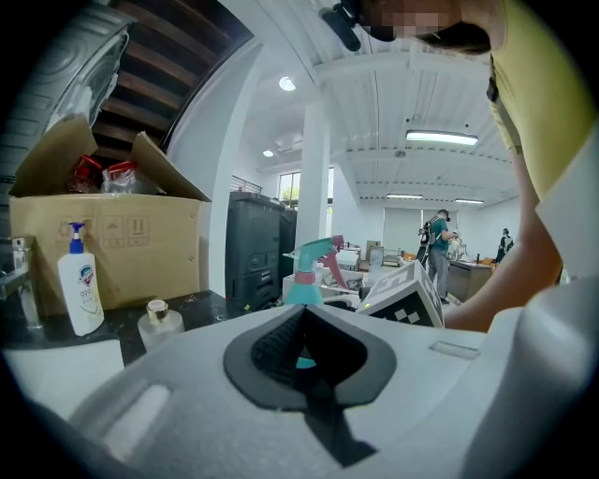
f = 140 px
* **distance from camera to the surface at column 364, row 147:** 95.8 inches
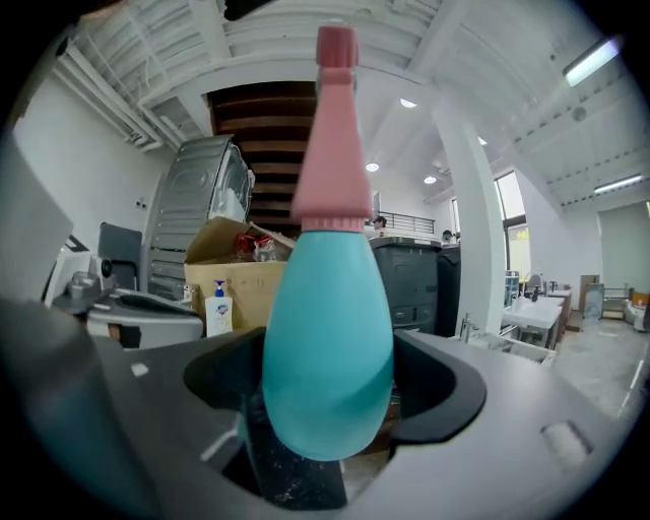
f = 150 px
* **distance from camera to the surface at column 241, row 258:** 31.0 inches
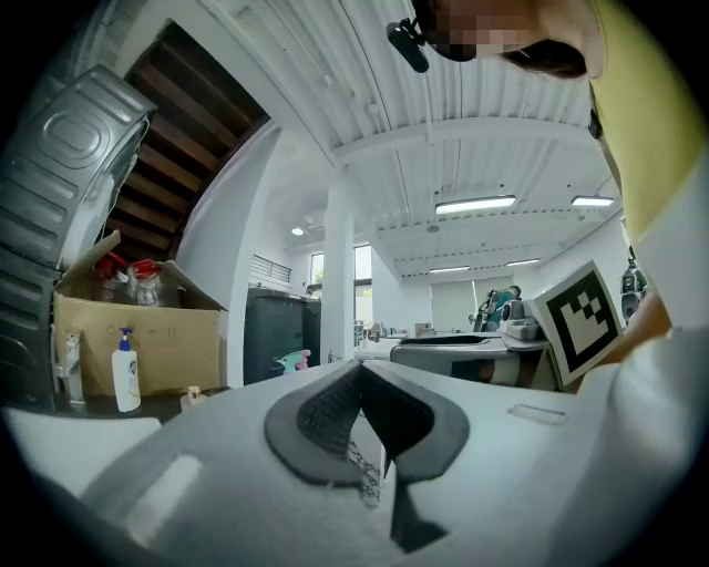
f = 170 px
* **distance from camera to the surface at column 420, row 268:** 173.9 inches
